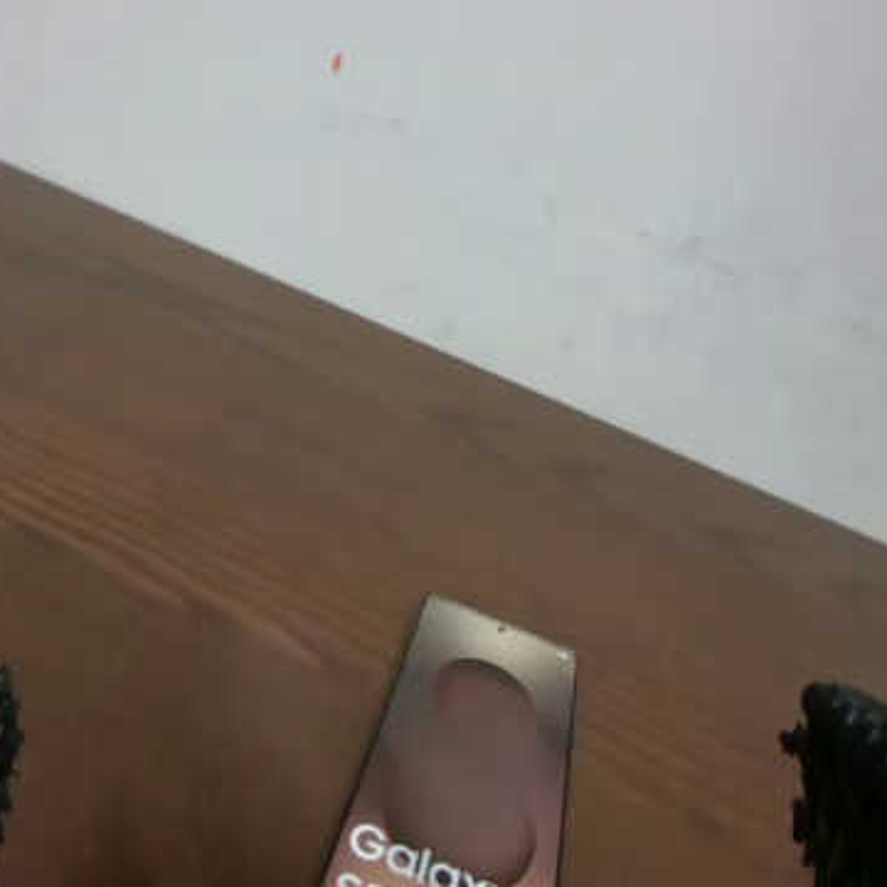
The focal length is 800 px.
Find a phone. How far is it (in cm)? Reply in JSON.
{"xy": [454, 816], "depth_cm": 27.9}
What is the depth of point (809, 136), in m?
0.518
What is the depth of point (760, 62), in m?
0.505
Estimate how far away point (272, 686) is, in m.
0.307
